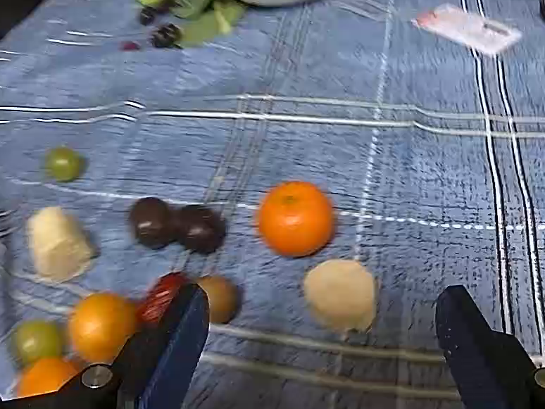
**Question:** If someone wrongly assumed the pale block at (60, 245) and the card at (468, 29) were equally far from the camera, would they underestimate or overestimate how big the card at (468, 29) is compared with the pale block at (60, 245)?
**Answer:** Underestimate.

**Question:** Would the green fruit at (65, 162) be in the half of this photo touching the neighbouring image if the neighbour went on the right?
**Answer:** No.

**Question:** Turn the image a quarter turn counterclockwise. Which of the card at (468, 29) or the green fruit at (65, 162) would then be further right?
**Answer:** The green fruit.

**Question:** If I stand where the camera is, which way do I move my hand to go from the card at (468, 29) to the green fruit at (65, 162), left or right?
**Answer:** Left.

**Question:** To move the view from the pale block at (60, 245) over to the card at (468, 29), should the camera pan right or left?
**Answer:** Right.

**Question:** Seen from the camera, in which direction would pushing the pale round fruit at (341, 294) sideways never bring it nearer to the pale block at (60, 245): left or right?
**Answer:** Right.

